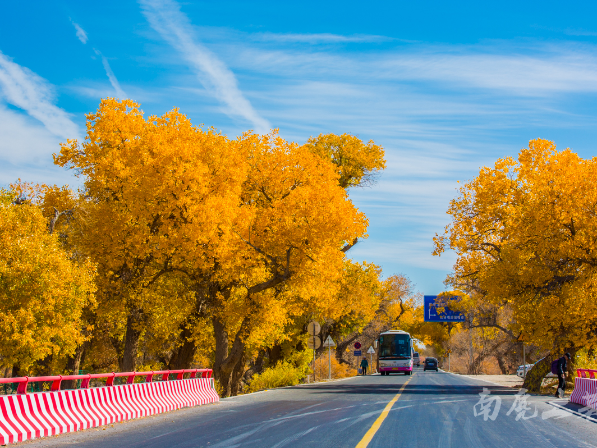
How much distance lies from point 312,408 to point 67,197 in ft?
55.3

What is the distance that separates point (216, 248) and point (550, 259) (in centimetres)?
1357

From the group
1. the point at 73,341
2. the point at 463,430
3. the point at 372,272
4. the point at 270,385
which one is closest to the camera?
the point at 463,430

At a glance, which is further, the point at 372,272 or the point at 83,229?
the point at 372,272

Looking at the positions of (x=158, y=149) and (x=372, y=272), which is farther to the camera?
(x=372, y=272)

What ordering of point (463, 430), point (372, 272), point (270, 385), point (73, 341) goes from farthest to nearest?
point (372, 272), point (270, 385), point (73, 341), point (463, 430)

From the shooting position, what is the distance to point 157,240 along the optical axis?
23.5 meters

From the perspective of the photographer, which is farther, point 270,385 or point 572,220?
point 270,385

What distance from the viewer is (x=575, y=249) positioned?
22.3 metres

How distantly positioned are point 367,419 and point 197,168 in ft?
44.6

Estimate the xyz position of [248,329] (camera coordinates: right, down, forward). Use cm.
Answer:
(-211, 442, 2445)

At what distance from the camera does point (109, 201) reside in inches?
984

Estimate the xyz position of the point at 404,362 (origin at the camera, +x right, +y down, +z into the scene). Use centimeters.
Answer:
(929, 1208, 5091)

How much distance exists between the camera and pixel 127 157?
24.6 m

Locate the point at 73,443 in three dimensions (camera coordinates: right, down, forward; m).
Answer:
(-3.43, 3.34, 8.87)

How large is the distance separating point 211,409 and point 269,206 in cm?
1158

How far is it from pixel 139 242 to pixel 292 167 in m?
7.36

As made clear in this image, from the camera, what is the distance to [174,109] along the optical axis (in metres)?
27.1

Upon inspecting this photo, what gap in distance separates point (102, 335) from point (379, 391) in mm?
14069

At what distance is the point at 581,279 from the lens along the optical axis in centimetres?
2230

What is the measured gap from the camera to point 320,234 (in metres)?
21.5

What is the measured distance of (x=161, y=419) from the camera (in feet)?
40.7

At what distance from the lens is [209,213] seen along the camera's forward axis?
21.5 m
